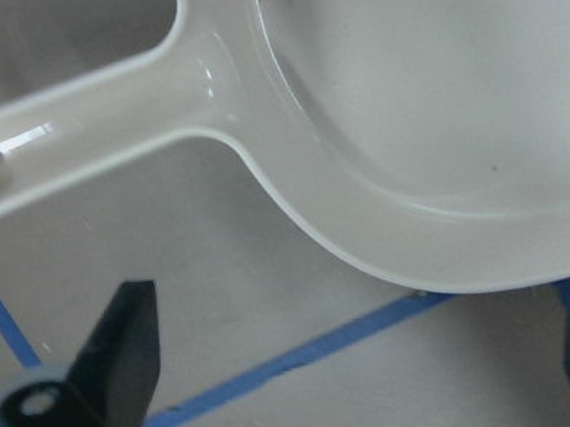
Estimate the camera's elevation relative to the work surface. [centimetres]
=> 28.2 cm
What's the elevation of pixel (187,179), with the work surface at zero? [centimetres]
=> 0.0 cm
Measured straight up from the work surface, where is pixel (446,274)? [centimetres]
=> 3.0 cm
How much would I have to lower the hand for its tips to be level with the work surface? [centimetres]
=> 13.3 cm
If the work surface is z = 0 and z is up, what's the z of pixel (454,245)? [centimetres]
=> 1.7 cm
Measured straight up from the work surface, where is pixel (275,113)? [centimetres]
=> 1.7 cm
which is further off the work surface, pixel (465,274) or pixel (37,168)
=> Pixel (37,168)
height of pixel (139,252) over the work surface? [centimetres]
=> 0.0 cm
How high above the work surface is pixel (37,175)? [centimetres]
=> 7.2 cm
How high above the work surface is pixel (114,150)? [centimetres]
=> 6.3 cm
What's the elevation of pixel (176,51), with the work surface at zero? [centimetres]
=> 4.8 cm
